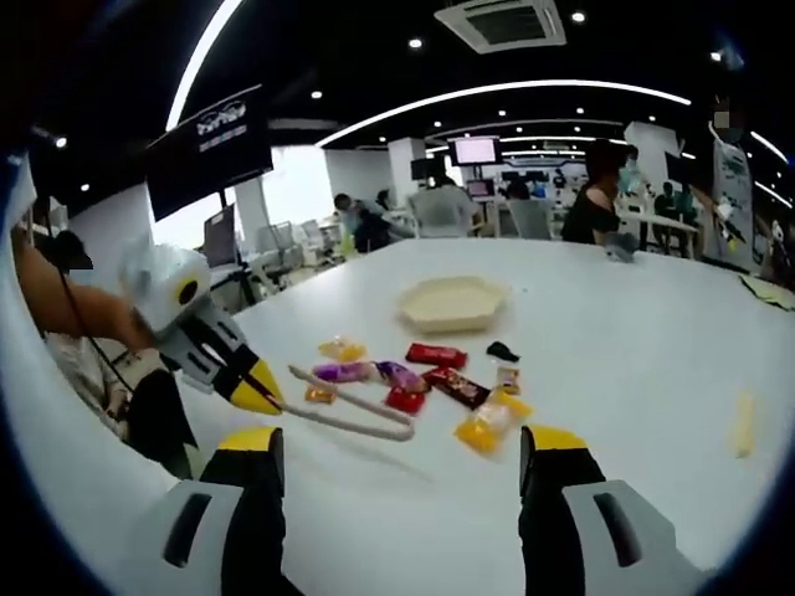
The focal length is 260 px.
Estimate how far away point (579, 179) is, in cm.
443.7
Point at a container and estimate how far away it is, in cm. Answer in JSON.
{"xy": [452, 303], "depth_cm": 50.9}
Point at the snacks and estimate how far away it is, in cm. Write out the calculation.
Pixel: (436, 356)
Opposite edges: (407, 351), (466, 360)
Span in pixels = sqrt((466 - 407)^2 + (360 - 351)^2) = 60 px
True span: about 8.3 cm
Depth = focal length * true span / span in pixels = 260 * 8.3 / 60 = 36.0 cm
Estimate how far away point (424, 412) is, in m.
0.27
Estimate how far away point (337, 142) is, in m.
4.93
